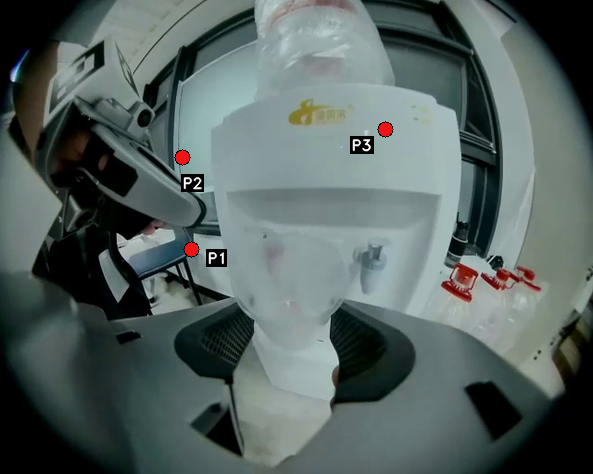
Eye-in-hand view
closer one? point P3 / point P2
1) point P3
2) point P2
1
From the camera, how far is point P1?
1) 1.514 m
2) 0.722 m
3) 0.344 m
2
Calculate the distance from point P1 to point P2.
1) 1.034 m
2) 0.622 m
1
